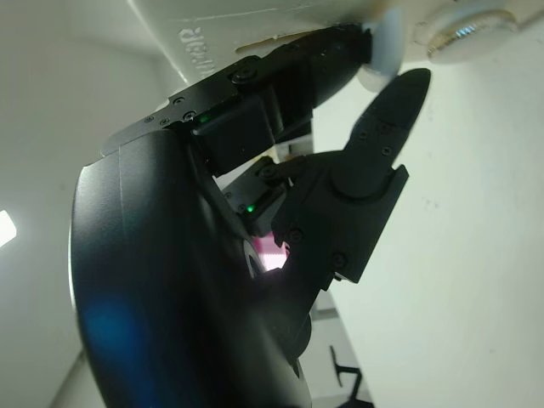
Prompt: For this image, is point x=535, y=348 less than 4 inches away from the camera? Format: JSON
Response: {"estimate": false}

